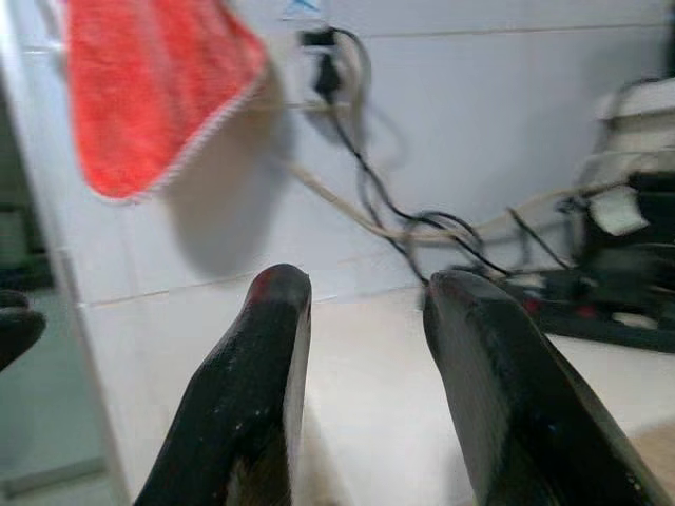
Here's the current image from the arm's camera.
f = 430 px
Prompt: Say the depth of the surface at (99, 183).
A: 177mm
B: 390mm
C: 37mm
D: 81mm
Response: B: 390mm

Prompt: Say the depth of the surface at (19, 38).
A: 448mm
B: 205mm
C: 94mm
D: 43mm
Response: A: 448mm

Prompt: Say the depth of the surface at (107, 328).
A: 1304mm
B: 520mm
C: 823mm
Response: B: 520mm

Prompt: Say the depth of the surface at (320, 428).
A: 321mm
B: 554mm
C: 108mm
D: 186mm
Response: A: 321mm

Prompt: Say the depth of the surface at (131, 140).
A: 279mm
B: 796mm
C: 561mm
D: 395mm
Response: D: 395mm

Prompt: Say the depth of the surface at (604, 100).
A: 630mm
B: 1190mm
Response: A: 630mm

